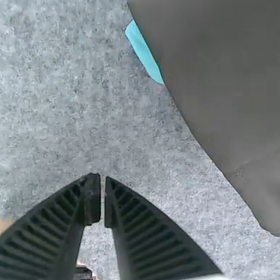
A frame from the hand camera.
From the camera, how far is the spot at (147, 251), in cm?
The camera is 9.3 cm from the spot at (147, 251).
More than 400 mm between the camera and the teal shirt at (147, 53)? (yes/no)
No.
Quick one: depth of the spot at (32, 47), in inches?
Looks like 7.9 in.
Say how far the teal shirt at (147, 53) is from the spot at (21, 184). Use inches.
Close to 5.5 in.
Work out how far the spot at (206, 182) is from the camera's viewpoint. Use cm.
The camera is 25.1 cm from the spot at (206, 182).
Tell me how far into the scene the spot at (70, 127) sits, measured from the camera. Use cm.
Maybe 22.5 cm.
